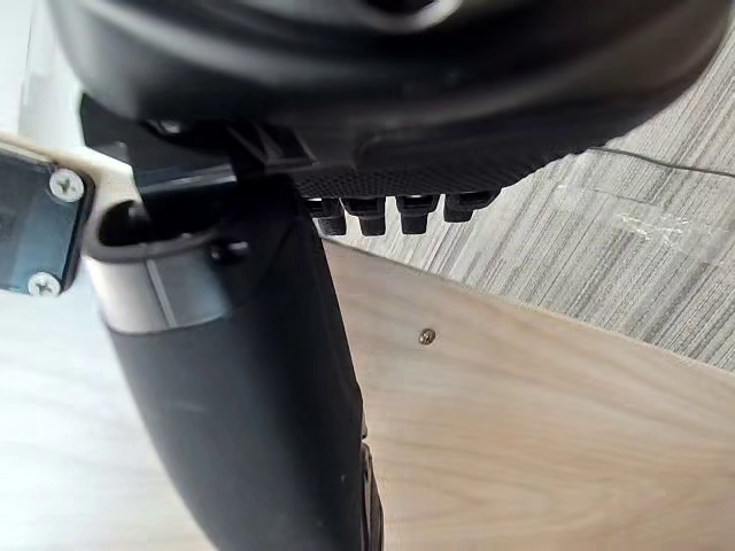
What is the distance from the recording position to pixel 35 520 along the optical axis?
0.116 m

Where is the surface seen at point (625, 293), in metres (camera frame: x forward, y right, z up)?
(0.714, 0.514, -0.025)

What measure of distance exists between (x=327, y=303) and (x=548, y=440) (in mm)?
201

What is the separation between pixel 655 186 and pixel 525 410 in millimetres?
763

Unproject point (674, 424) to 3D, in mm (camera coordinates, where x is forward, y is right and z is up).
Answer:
(252, 219, -105)

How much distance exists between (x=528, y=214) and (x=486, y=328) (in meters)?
0.902

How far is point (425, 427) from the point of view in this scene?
0.170 m

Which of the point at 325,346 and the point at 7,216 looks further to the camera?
the point at 7,216

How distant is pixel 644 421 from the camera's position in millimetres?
237

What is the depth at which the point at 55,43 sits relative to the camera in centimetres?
11.0

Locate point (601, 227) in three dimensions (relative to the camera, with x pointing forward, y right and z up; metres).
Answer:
(0.785, 0.511, 0.120)

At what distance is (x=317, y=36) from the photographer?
40 millimetres

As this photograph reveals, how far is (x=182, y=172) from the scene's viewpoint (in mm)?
49

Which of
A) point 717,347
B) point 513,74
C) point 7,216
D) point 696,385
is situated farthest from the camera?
point 717,347

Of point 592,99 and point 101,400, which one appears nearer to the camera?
point 592,99

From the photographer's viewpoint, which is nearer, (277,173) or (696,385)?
(277,173)

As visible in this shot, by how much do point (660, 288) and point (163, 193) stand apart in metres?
0.846

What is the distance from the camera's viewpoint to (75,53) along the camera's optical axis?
0.142 feet

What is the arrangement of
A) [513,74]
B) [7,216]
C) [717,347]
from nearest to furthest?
[513,74]
[7,216]
[717,347]

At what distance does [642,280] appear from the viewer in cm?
69.5

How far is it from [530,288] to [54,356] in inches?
37.20

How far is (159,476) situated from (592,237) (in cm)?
90.2

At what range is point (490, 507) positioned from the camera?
204mm
